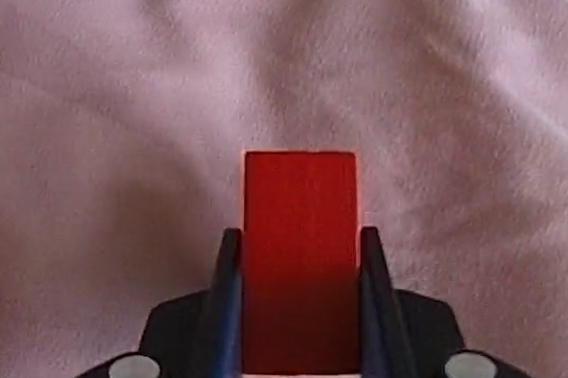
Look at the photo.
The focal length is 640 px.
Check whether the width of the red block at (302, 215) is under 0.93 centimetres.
no

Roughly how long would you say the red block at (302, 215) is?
Roughly 3.9 centimetres.

